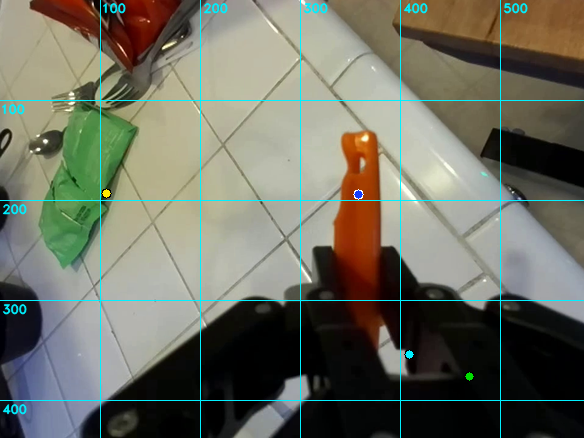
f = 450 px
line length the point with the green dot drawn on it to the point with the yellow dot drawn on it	474 mm.
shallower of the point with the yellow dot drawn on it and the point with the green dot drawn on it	The point with the green dot drawn on it.
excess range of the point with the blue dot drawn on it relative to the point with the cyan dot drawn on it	23 mm.
